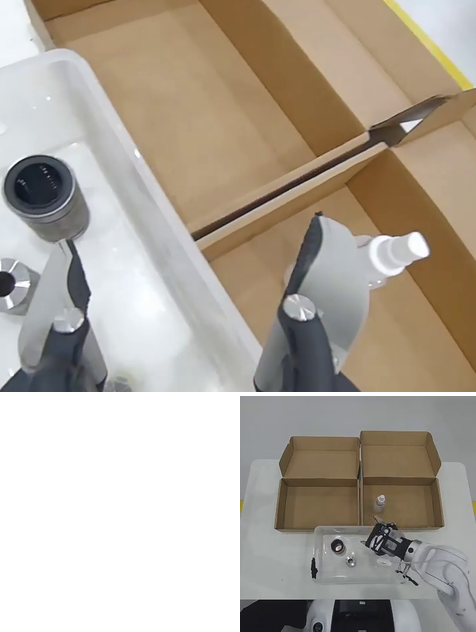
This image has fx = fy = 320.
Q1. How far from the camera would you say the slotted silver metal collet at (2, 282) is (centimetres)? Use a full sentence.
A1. Relative to the camera, the slotted silver metal collet at (2, 282) sits at a depth of 20.0cm.

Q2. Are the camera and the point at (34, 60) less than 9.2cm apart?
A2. Nope.

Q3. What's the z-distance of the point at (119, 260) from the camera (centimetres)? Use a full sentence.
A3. Looking through the camera, the point at (119, 260) is about 27.1cm away.

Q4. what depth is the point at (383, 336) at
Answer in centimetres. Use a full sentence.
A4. From the viewpoint of this photo, the point at (383, 336) is 30.5cm away.

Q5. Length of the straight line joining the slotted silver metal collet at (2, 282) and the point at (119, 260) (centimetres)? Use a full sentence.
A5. The distance separating the slotted silver metal collet at (2, 282) and the point at (119, 260) is roughly 9.3cm.

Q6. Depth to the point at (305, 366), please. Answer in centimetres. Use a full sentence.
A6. As far as I can tell, the point at (305, 366) is 7.2cm from the camera.

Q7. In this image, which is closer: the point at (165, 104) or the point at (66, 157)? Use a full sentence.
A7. The nearer to the camera, of the point at (165, 104) and the point at (66, 157), is the point at (66, 157).

